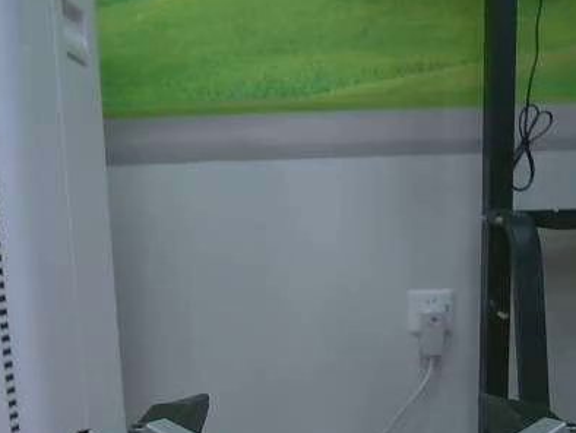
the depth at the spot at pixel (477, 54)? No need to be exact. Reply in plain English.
The distance between the camera and the spot at pixel (477, 54) comes out to 1.06 m.

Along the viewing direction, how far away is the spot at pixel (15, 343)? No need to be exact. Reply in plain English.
From the viewpoint of this photo, the spot at pixel (15, 343) is 0.60 m away.

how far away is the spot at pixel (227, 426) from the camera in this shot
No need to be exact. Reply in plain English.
The photo places the spot at pixel (227, 426) at a depth of 1.13 m.

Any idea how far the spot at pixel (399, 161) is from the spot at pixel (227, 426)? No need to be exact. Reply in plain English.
A string stretched from the spot at pixel (399, 161) to the spot at pixel (227, 426) would measure 0.62 m.

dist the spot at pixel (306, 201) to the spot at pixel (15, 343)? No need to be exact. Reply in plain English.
The distance of the spot at pixel (306, 201) from the spot at pixel (15, 343) is about 0.61 m.

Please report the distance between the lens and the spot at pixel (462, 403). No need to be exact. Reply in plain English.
The spot at pixel (462, 403) has a depth from the camera of 1.10 m.

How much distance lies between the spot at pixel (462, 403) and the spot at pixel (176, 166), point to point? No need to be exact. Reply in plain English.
The distance from the spot at pixel (462, 403) to the spot at pixel (176, 166) is 0.72 m.

